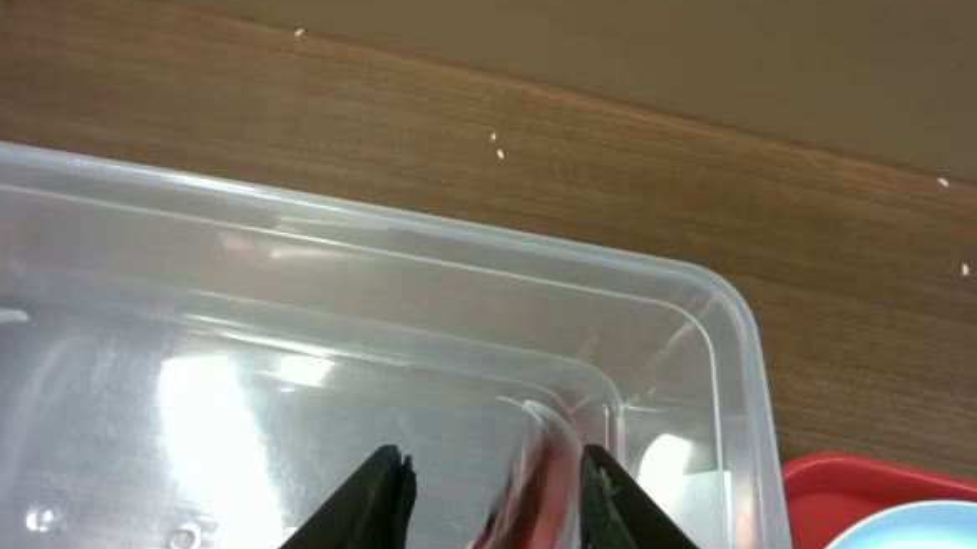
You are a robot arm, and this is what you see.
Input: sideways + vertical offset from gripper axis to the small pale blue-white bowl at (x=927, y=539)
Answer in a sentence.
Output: Aligning the claw with the small pale blue-white bowl at (x=927, y=539) in the gripper's frame takes 17.1 centimeters right and 11.2 centimeters down.
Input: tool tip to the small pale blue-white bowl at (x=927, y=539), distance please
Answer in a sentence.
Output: The fingertips are 21.8 centimeters from the small pale blue-white bowl at (x=927, y=539).
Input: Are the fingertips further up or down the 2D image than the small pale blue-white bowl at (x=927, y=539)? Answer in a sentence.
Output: The fingertips are further up in the 2D image.
